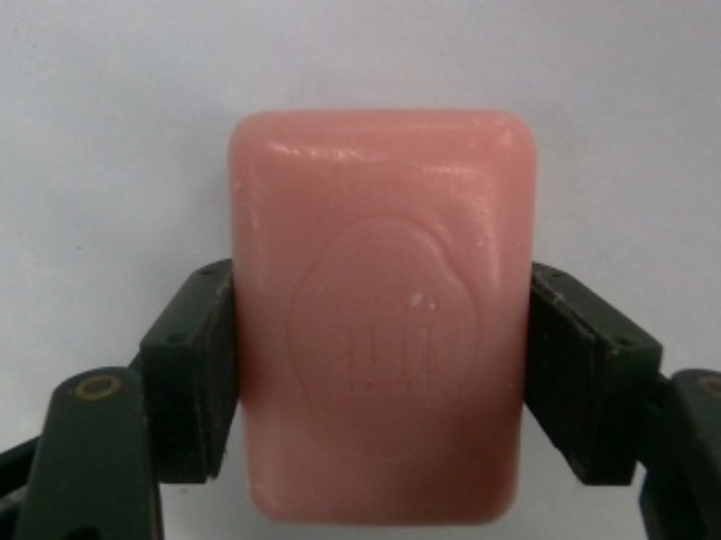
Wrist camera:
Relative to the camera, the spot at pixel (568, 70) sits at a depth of 4.0 in.
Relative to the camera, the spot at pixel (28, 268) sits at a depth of 4.2 in.
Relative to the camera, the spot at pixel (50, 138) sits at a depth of 4.0 in.
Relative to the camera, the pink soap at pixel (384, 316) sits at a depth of 2.9 in.
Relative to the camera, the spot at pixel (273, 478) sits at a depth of 3.1 in.
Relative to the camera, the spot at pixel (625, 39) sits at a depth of 3.9 in.
